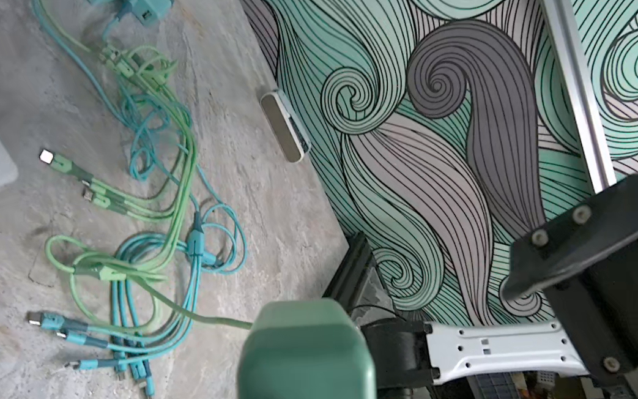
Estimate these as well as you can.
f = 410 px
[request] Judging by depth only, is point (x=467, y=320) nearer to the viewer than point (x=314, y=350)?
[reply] No.
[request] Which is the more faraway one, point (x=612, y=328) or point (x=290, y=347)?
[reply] Point (x=612, y=328).
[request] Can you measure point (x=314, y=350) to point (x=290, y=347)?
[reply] Around 0.5 cm.
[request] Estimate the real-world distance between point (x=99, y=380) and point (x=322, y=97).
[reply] Around 57.0 cm.
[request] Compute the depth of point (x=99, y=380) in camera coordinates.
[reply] Around 30.2 cm.
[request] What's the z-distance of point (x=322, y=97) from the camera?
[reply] Around 75.5 cm.
